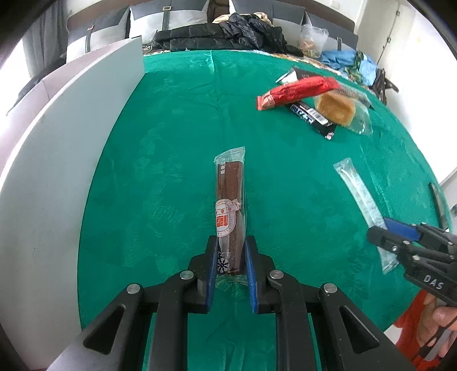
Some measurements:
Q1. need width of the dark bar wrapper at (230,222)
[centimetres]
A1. 2.1 centimeters.

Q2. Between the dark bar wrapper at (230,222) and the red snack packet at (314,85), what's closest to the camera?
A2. The dark bar wrapper.

